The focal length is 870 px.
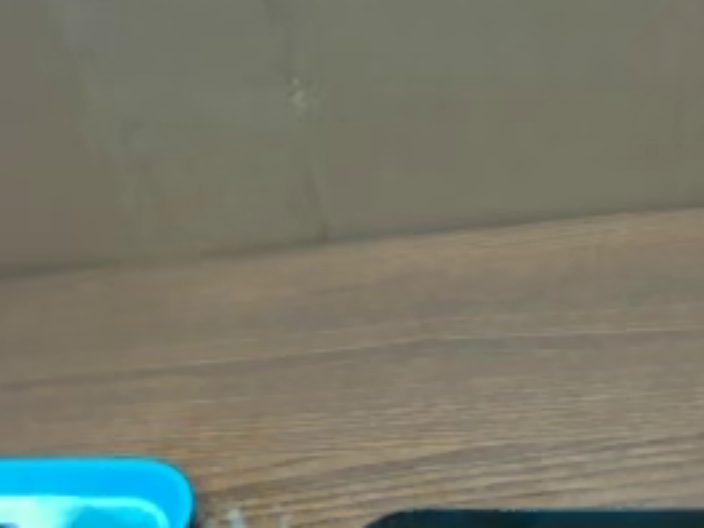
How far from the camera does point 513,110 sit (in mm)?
594

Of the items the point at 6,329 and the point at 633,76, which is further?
the point at 6,329

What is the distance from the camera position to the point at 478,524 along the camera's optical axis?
12.15 inches

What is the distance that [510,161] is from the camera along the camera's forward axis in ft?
2.01

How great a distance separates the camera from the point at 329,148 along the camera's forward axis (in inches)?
24.92

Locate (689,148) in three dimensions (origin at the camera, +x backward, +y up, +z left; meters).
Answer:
(-0.582, 0.081, -0.236)

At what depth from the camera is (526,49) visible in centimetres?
57.1

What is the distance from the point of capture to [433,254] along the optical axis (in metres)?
0.61

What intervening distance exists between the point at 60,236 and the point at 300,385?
1.017 ft

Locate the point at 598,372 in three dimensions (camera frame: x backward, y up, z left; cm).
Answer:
(-44.2, -5.6, -13.0)

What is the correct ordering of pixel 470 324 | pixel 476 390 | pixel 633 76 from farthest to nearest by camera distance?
pixel 633 76 → pixel 470 324 → pixel 476 390

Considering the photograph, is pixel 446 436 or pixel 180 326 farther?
pixel 180 326

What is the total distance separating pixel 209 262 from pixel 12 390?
0.18 meters

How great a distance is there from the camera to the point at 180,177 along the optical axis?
2.184 feet

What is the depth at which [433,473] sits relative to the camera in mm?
398

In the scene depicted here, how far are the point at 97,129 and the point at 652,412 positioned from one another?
0.45 metres

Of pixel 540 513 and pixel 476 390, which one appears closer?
pixel 540 513

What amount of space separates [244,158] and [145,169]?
0.255 feet

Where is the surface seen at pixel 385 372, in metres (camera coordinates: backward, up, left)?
(-0.487, -0.060, -0.020)

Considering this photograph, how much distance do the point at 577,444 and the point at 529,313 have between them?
0.13 metres

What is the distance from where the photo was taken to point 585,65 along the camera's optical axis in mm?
569

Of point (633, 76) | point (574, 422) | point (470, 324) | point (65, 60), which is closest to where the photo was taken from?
point (574, 422)

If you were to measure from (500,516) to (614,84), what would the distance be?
363mm
